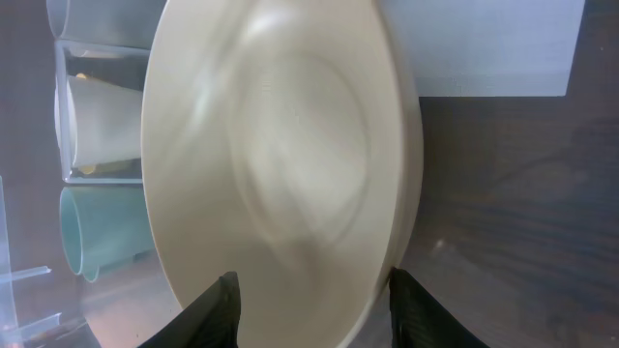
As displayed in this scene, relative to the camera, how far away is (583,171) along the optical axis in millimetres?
108

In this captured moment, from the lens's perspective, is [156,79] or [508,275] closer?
[508,275]

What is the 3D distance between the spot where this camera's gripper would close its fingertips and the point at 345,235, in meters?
0.08

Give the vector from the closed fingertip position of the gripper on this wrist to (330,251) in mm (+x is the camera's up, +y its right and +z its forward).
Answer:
(-9, 13, 80)

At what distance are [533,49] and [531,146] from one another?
0.04m

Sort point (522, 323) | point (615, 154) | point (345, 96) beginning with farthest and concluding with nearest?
point (345, 96), point (522, 323), point (615, 154)

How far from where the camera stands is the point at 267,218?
0.21 m

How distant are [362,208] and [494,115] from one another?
0.07 m

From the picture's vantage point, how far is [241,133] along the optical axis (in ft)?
0.73

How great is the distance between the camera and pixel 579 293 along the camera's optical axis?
0.363 ft

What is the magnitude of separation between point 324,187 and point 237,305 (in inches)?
3.76

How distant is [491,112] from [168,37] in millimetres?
189

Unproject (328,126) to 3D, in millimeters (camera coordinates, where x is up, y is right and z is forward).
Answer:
(25, 12, 172)

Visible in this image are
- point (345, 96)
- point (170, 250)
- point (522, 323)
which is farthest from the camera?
point (170, 250)

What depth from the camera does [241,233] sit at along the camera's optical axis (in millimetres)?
212

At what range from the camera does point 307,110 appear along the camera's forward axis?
0.593 feet

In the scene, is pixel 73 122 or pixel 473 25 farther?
pixel 73 122

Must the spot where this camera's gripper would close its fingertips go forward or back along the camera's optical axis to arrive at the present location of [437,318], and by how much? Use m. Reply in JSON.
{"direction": "back", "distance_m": 0.030}

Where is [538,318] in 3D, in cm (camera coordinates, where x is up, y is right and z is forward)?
(-5.6, 8.9, 11.9)

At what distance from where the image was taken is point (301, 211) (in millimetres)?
191

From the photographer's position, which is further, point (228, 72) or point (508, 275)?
point (228, 72)

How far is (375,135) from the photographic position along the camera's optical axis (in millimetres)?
151

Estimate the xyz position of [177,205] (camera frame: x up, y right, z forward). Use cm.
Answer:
(-2.2, -8.9, 21.5)

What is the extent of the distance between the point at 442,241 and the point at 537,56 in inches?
3.22

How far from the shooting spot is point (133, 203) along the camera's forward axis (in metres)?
0.25

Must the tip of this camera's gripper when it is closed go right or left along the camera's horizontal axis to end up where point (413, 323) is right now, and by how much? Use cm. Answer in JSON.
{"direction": "right", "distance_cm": 2.4}

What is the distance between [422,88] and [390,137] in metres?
0.03
